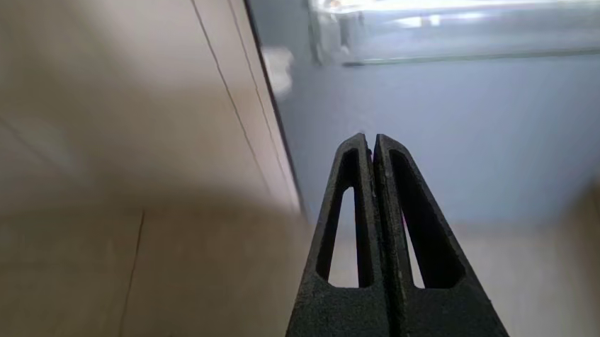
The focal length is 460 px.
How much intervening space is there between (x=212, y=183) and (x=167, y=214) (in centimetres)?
23.6

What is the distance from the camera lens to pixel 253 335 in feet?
3.607

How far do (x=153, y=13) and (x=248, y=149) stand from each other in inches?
14.78

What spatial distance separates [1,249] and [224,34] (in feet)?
3.247

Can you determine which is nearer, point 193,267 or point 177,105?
point 177,105

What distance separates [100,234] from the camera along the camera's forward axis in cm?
127.8

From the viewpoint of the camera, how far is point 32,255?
1.271m

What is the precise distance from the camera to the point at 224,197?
1.180 meters

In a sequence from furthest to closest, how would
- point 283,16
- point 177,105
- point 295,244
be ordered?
point 295,244 → point 177,105 → point 283,16

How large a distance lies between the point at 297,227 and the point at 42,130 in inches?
24.07

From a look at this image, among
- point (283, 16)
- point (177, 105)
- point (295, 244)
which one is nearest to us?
point (283, 16)

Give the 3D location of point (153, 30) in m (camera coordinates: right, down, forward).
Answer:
(-0.216, -0.206, 0.695)

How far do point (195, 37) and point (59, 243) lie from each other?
84.7cm

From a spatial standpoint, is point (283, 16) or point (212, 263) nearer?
point (283, 16)

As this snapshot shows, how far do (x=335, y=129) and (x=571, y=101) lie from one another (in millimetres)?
370

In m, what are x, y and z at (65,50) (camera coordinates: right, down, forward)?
(-0.363, -0.184, 0.739)

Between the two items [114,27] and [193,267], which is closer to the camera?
[114,27]

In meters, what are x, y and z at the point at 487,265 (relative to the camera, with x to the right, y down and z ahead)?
(0.451, 0.234, 1.091)

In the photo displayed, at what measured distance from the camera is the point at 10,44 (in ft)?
2.393

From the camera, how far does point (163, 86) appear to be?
2.650ft

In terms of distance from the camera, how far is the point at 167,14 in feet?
2.195

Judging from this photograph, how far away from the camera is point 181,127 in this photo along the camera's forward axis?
91.6cm

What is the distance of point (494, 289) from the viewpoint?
1065mm
